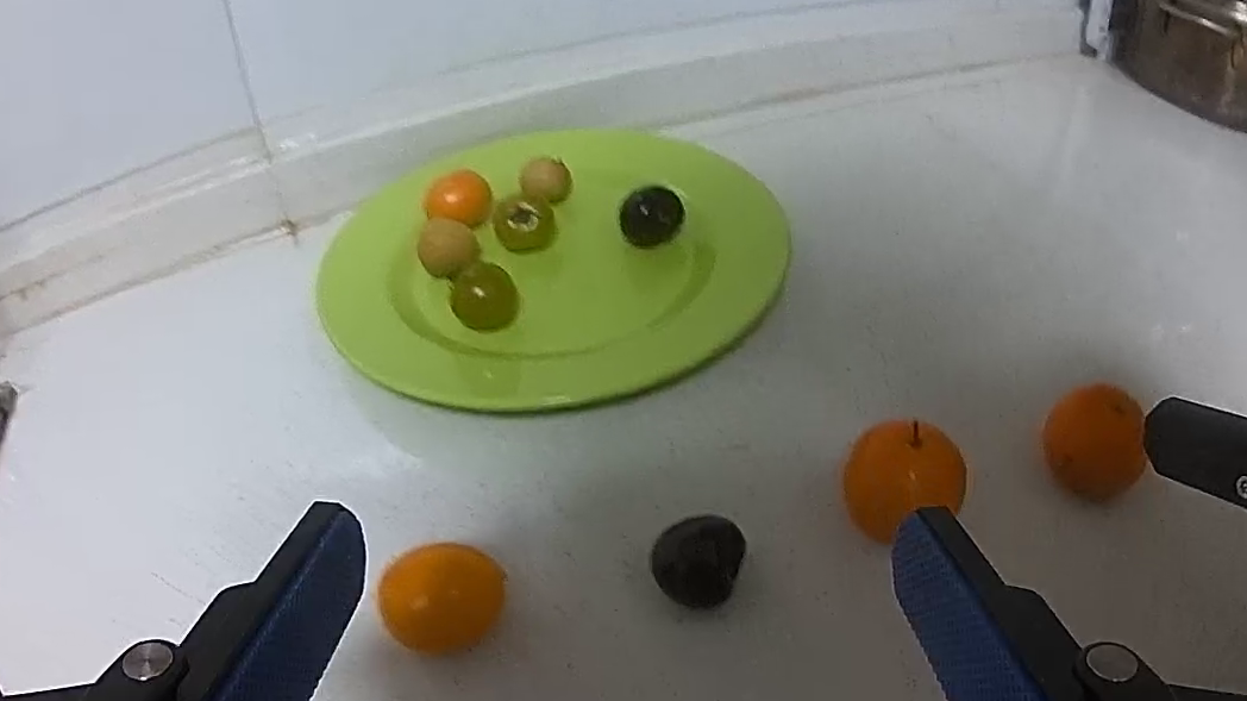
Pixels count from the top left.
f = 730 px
Operator: To grab the larger orange at pixel (1095,442), should the gripper move toward the left or right side of the image?
Robot: Right.
Operator: Rotate the picture 270 degrees clockwise. Does the larger orange at pixel (1095,442) end up below or above the dark fruit at pixel (699,559)?
Robot: Above.
Operator: After rotating the image 180 degrees, would the larger orange at pixel (1095,442) be shown lower than the dark fruit at pixel (699,559)?
Robot: Yes.
